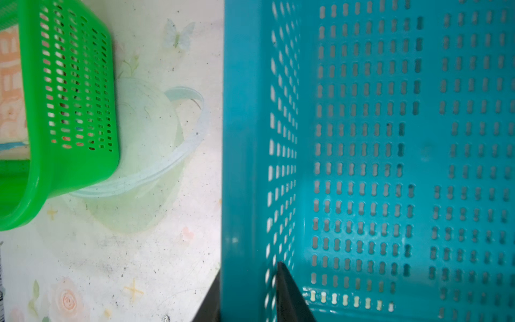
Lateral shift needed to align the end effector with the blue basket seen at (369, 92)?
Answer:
Roughly 9.6 centimeters to the right for the blue basket seen at (369, 92).
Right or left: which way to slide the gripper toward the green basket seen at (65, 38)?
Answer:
Left, I think.
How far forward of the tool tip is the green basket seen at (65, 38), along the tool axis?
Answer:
Estimated 15.0 centimeters.
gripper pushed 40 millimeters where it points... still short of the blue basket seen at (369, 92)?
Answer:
Yep.
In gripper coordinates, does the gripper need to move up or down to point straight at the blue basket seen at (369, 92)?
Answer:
To aim directly at the blue basket seen at (369, 92), the end effector must shift, in its own frame, up.
